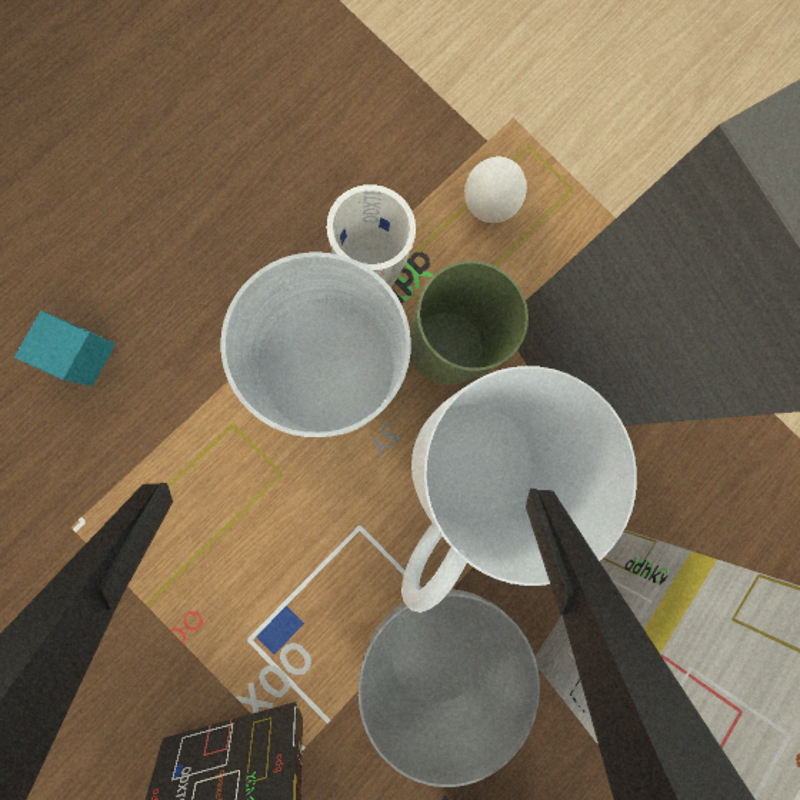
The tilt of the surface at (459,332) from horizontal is 0°.
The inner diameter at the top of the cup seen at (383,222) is 4 cm.
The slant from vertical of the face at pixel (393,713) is 30°.
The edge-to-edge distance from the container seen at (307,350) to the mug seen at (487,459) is 2 cm.
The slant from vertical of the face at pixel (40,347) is 90°.
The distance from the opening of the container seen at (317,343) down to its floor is 8 cm.
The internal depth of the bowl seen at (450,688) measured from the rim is 5 cm.
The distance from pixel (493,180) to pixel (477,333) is 10 cm.
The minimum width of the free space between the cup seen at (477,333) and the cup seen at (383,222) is 2 cm.
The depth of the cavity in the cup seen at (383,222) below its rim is 7 cm.
